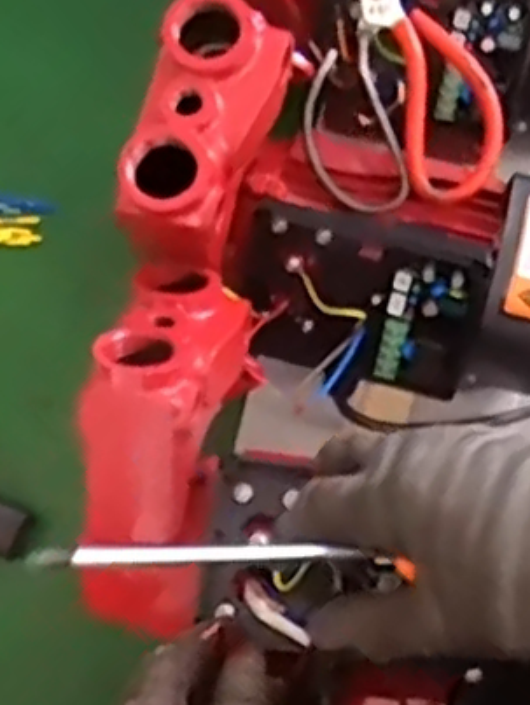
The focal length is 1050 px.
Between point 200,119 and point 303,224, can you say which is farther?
point 303,224

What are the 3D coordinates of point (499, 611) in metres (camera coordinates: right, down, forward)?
(0.084, 0.093, 0.369)

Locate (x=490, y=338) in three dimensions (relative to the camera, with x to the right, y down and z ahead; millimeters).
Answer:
(121, -7, 553)

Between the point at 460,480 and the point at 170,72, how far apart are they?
0.243 m

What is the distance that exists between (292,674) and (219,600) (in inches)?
2.09

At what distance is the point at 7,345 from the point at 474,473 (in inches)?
15.59

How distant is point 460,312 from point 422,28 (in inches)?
6.09

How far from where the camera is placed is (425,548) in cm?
37.7

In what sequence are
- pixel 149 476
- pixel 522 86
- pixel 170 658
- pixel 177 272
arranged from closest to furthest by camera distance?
1. pixel 170 658
2. pixel 149 476
3. pixel 177 272
4. pixel 522 86

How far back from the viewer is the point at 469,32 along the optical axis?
1.893 feet

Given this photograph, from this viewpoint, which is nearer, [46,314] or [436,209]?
[436,209]

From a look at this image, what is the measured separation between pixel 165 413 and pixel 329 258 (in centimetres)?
15.7

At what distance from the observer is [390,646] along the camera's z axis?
40.1 centimetres

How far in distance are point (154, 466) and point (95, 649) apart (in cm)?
21.6

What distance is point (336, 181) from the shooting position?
568 millimetres

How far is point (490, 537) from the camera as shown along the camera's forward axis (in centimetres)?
36.6

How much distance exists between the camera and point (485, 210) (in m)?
0.560

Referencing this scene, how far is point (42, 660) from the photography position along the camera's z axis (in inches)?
24.66

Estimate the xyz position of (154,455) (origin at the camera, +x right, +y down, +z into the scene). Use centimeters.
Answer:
(-4.7, 4.5, 45.8)

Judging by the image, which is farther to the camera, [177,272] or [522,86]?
[522,86]

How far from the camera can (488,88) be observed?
551mm

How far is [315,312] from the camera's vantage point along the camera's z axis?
1.863 feet

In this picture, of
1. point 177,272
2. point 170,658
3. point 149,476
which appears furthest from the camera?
point 177,272
